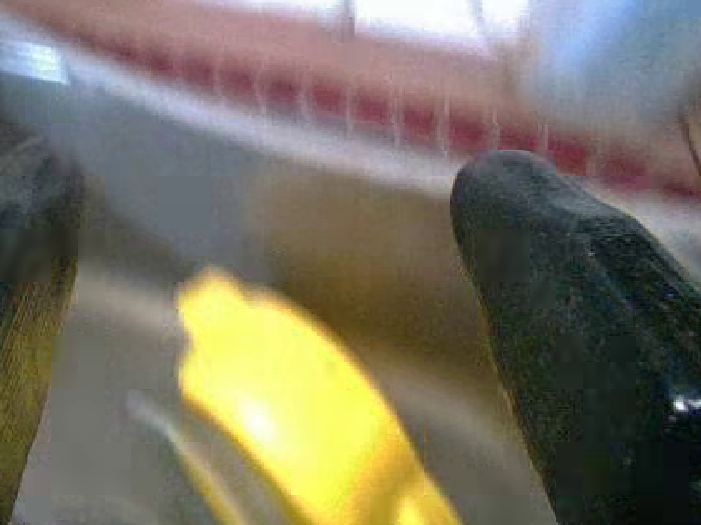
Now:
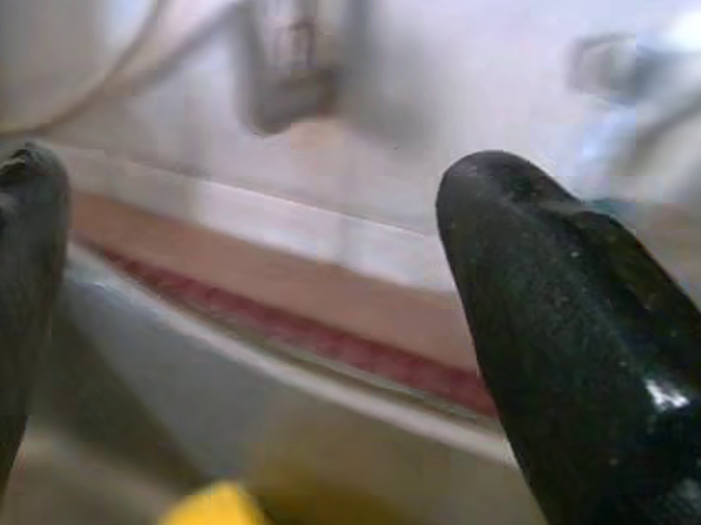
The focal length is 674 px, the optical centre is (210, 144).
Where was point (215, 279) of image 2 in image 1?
[203, 46]
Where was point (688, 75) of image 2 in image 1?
out of view
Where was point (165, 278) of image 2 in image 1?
[139, 49]
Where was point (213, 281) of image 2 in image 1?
[202, 48]
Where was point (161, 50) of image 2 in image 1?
out of view
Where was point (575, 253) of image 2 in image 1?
on the gripper
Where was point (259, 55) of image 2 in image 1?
out of view
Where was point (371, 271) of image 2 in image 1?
[383, 23]
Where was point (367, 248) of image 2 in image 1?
out of view
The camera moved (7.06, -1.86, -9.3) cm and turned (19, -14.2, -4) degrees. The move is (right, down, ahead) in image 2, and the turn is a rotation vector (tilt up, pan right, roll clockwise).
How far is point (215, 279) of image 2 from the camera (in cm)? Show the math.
Same point in image 1: (203, 46)
Lens distortion: small
With the camera's turn undone = (203, 46) rotated by (-19, 14.2, 4) degrees = (374, 279)
Shift in x = 374 - 215 = 159 px
Pixels from centre = 374 - 210 = 164 px
Depth = (focal length × move right - pixels from centre × move ahead) / shift = (674 × 7.06 - 164 × (-9.3)) / 159 = (4758.44 - (-1525.2)) / 159 = 6283.64 / 159 = 39.5 cm
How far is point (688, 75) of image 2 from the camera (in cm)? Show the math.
Same point in image 1: out of view, so can't triangulate
Estimated depth ≈ 22.0 cm
